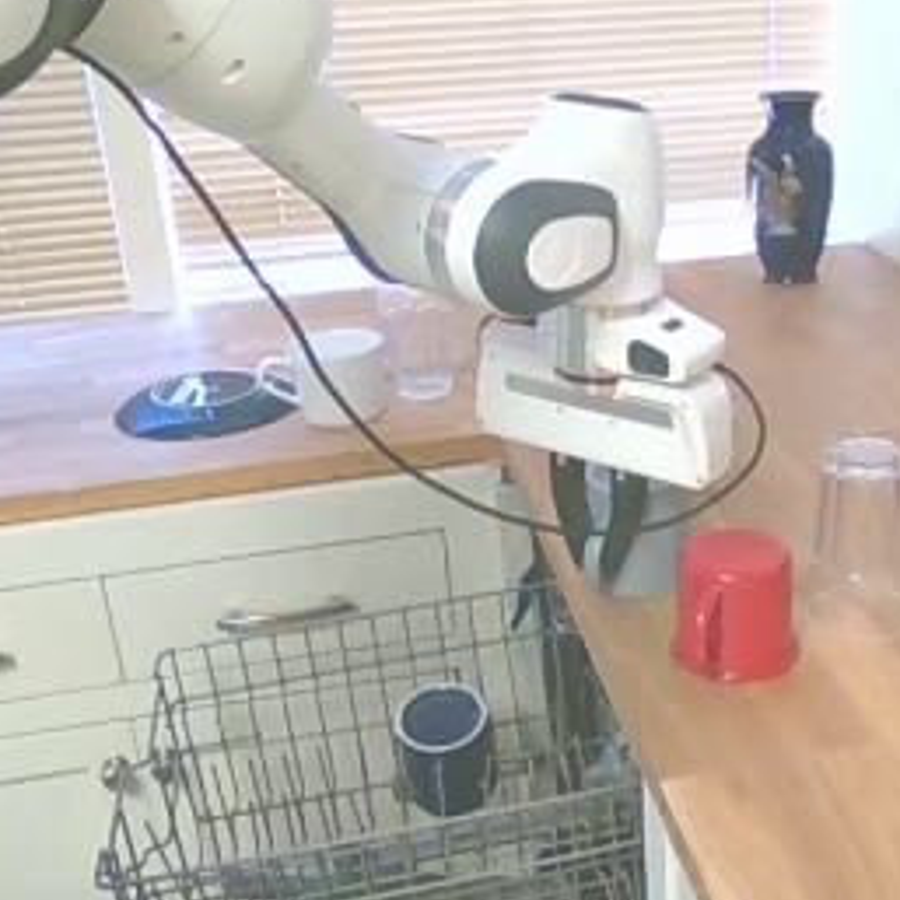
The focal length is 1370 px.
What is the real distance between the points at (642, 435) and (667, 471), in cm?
2.9
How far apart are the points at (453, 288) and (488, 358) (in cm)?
15.3
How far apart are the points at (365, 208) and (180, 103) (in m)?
0.21
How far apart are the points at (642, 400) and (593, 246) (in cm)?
13.2
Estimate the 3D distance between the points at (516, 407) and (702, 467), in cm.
15.6
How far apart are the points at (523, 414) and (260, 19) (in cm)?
40.5
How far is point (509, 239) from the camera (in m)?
0.81
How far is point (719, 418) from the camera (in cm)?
92.4
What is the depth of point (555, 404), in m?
0.98
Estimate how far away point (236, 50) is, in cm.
64.6
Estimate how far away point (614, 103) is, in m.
0.86
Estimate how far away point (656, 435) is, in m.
0.94
